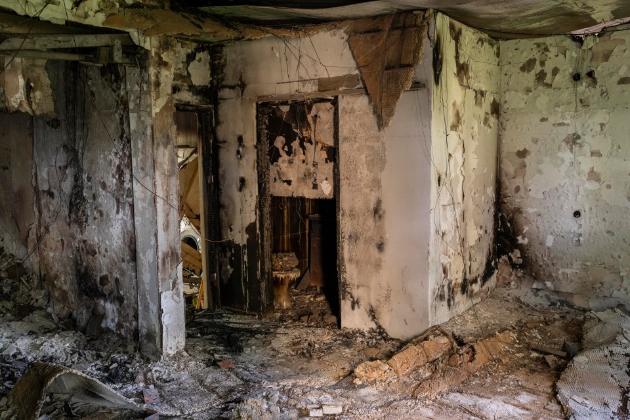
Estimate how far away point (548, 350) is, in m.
4.709
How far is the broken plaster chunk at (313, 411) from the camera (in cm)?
379.9
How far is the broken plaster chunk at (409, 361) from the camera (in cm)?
450.0
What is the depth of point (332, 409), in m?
3.818
